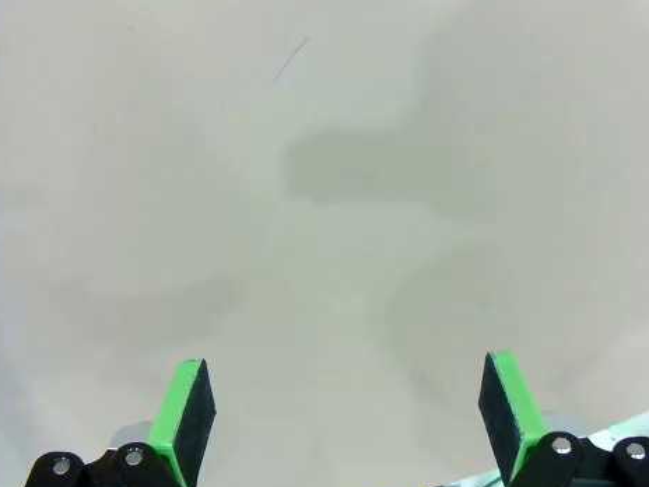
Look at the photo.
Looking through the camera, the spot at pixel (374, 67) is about 237 millimeters away.
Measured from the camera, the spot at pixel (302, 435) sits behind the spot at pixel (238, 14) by 113 millimeters.
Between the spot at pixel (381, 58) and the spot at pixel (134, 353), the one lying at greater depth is the spot at pixel (134, 353).
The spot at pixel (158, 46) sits 240 millimeters from the camera.
